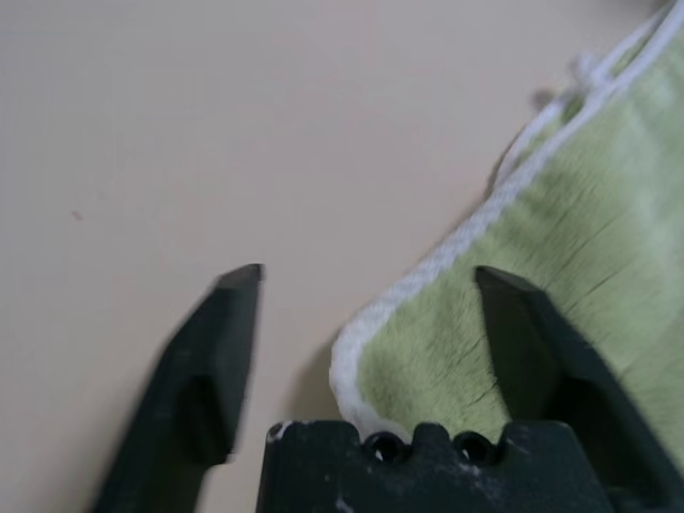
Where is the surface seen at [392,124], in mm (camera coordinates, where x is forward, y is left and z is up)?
(229, -29, 73)

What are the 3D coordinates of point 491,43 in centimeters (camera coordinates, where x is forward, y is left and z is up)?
(26.7, -9.7, 13.8)

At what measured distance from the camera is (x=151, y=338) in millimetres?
167

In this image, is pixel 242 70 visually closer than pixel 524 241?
No

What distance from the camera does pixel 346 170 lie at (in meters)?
0.212

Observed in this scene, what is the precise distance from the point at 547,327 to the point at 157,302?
148 mm

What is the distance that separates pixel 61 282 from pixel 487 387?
0.592 feet

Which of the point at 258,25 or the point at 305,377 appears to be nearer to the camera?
the point at 305,377

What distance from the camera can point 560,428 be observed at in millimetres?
66

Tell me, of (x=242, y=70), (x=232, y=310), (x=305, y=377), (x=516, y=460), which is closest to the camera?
(x=516, y=460)

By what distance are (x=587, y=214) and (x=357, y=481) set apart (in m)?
0.166

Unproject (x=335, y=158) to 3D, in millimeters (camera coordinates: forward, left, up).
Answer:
(217, 2, 52)

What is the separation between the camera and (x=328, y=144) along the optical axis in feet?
0.730

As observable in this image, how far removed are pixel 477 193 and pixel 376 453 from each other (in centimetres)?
15.9

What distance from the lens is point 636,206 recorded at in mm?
178

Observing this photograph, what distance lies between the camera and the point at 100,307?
17.6 centimetres

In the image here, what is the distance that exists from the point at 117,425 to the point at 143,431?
0.339 ft

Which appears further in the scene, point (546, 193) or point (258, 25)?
point (258, 25)

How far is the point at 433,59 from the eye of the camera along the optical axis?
0.855 feet

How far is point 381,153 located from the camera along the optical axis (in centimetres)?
21.7

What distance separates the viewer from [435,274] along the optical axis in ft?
0.575

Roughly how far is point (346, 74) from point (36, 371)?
0.717 feet

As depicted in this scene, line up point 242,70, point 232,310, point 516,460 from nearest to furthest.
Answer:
point 516,460
point 232,310
point 242,70
